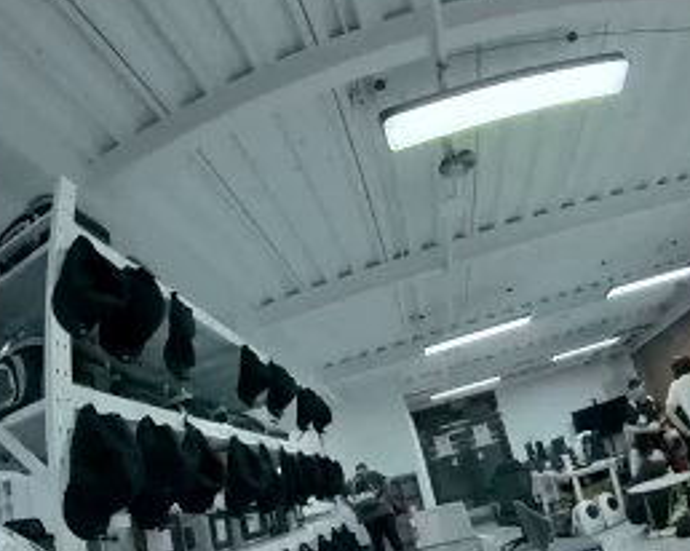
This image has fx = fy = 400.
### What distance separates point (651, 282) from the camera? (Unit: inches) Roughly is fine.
163 inches

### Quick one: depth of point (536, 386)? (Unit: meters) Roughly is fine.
4.79 meters

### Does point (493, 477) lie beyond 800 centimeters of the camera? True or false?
False

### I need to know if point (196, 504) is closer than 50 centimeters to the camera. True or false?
False

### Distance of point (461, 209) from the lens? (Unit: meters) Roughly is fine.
3.07 meters

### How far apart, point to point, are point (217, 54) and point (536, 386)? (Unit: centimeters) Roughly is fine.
485 centimeters

